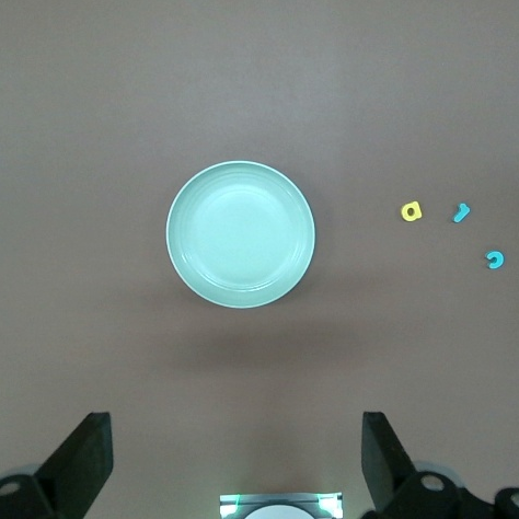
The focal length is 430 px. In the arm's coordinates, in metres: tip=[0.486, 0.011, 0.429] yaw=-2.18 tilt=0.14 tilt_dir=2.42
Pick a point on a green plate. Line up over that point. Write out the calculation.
Green plate: pixel (241, 229)
Spot straight below the gripper: (262, 235)
Offset right in the picture ≈ -0.028 m
Offset up in the picture ≈ 0.009 m
Picture right, in the arm's axes = (cos(yaw), sin(yaw)) = (cos(-2.18), sin(-2.18)) = (-0.572, -0.820)
Picture up, in the arm's axes = (-sin(yaw), cos(yaw)) = (0.820, -0.572)
Move = offset right · picture right + offset up · picture up = -0.028 · (-0.572, -0.820) + 0.009 · (0.820, -0.572) = (0.023, 0.018) m
New position = tip + move = (0.486, 0.011) + (0.023, 0.018) = (0.509, 0.029) m
Length of the move = √(0.023² + 0.018²) = 0.029 m
Lined up to begin with (within 0.02 m)? 0.029 ≥ 0.02, so no
